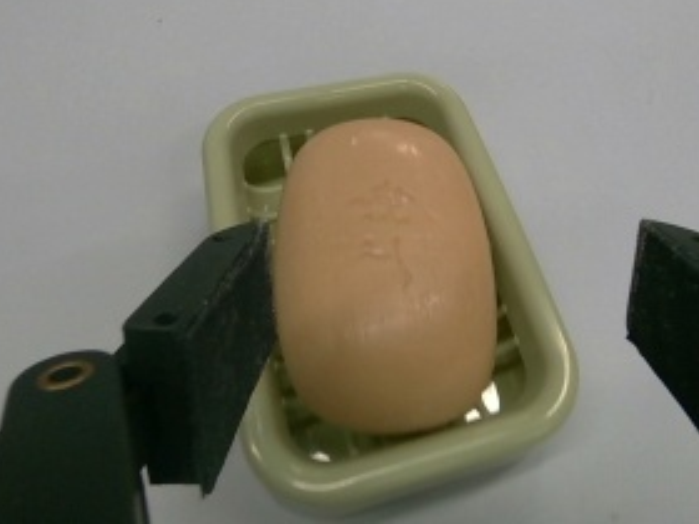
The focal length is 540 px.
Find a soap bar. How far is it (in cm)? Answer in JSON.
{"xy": [385, 303], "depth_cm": 11.6}
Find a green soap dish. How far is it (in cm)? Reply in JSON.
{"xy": [338, 470], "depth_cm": 12.2}
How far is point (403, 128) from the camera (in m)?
0.145
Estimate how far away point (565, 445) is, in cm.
15.7
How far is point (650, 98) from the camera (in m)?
0.229
